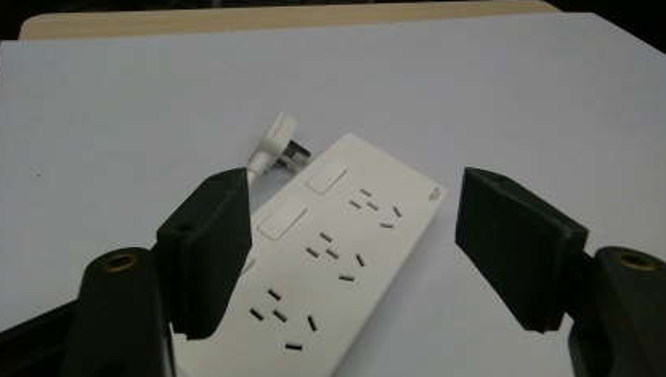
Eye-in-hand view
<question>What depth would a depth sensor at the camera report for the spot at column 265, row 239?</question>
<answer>0.190m</answer>
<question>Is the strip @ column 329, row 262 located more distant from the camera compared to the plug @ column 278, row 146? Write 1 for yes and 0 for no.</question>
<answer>0</answer>
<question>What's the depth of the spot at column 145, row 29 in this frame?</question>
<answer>0.380m</answer>
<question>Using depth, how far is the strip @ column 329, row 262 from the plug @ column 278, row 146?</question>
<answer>0.086m</answer>
